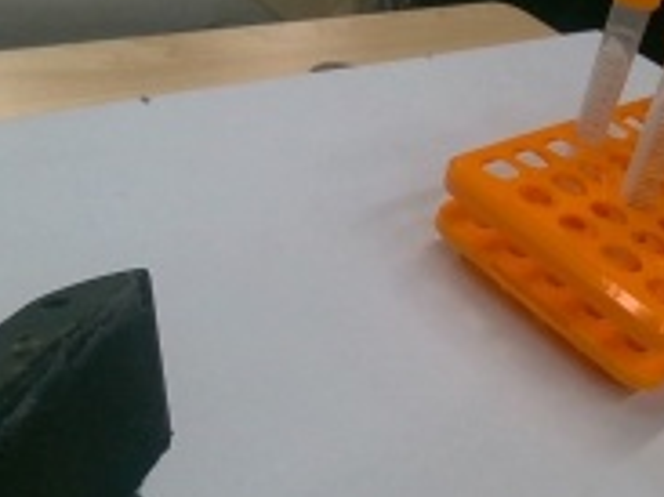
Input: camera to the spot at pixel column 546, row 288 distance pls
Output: 31.7 cm
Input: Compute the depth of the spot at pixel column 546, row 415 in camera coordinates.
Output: 29.0 cm
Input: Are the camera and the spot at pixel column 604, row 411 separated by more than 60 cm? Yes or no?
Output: No
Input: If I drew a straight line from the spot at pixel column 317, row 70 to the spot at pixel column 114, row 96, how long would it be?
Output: 13.3 cm
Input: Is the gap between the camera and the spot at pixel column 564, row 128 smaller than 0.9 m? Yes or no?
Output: Yes
